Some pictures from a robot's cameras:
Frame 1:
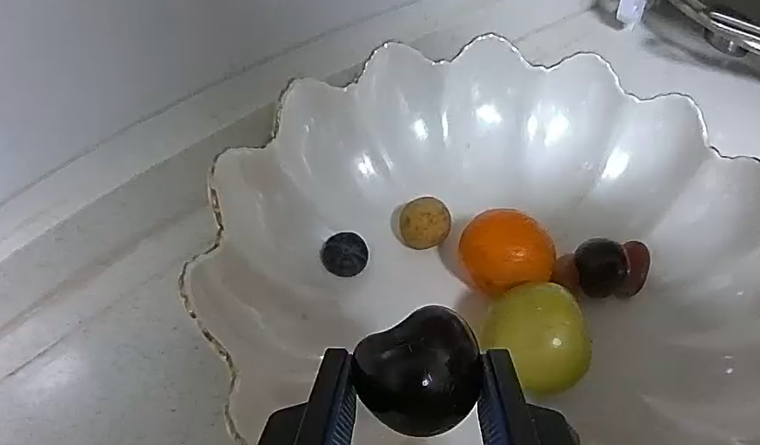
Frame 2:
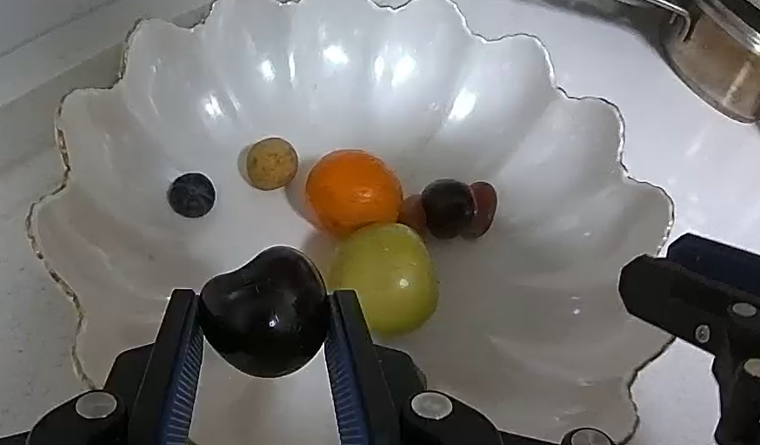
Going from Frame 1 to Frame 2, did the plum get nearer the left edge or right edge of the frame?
left edge
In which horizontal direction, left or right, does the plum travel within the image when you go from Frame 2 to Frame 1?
right
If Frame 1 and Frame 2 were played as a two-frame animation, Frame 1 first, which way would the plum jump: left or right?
left
